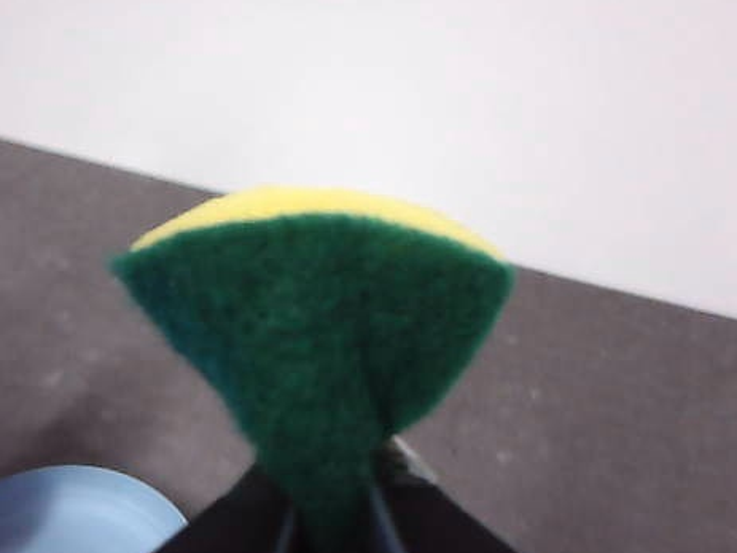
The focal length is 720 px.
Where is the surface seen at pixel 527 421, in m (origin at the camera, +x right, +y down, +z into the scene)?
(0.137, 0.125, 0.626)

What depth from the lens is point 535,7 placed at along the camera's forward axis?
2.105 feet

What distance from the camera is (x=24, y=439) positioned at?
547 mm

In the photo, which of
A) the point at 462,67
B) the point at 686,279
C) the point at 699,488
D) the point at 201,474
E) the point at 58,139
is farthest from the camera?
the point at 58,139

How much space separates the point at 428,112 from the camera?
0.728m

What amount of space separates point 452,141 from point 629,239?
20.6cm

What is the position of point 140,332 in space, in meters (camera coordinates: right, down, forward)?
(-0.212, 0.052, 0.656)

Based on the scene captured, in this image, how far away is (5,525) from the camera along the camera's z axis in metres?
0.473

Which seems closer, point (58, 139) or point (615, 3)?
point (615, 3)

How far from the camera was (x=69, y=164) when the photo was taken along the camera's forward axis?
34.59 inches

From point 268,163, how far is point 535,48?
31.6cm

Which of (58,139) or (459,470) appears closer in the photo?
(459,470)

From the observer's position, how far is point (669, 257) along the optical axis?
74.8cm

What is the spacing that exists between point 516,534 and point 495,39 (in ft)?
1.405

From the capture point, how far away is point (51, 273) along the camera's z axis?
70.9 cm

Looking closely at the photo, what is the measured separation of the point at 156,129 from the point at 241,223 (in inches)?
31.36

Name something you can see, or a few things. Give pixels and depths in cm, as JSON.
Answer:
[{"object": "sponge", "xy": [319, 329], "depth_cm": 9.3}]

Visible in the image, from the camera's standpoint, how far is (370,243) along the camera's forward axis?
94 millimetres
